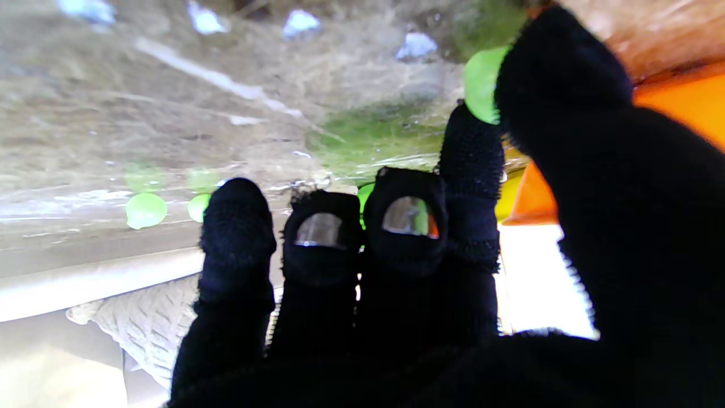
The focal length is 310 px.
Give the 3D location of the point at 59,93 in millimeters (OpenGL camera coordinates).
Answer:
(-72, 25, -72)

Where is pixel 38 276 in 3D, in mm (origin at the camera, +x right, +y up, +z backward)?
(-410, -95, -383)

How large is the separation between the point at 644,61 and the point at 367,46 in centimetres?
9.5

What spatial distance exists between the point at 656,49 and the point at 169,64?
0.133 m

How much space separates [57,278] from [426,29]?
1.750 feet

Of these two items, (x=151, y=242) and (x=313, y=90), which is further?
(x=151, y=242)

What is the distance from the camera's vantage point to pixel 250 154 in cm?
13.9

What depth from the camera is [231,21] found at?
0.058 metres

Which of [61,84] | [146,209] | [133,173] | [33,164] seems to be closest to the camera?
[61,84]

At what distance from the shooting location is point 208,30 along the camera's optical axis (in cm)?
5.9

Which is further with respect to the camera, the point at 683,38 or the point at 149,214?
the point at 149,214

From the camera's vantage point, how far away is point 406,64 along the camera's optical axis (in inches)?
3.16

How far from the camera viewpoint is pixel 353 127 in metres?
0.121

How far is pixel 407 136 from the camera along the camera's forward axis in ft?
0.466

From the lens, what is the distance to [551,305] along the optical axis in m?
0.747

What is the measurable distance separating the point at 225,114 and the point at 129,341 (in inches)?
18.24

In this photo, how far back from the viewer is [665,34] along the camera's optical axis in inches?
3.29

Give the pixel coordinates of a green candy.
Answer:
[481, 85]
